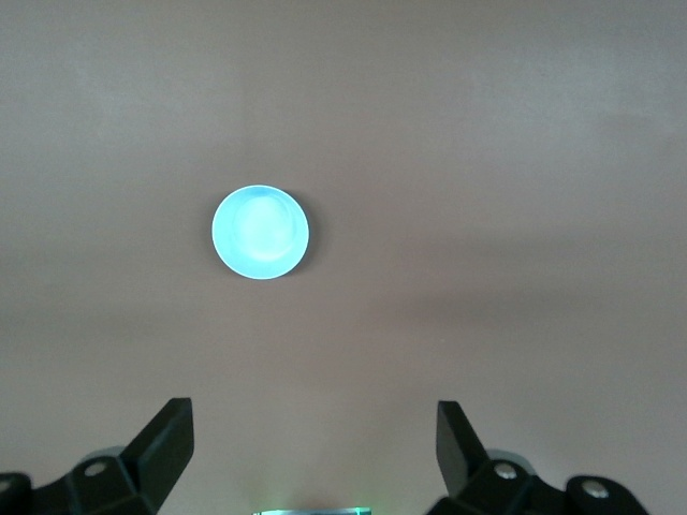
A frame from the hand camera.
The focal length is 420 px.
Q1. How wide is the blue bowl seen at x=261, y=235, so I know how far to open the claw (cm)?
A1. Best guess: 12.2 cm.

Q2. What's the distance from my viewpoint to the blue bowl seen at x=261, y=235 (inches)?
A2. 22.1 in from the camera.

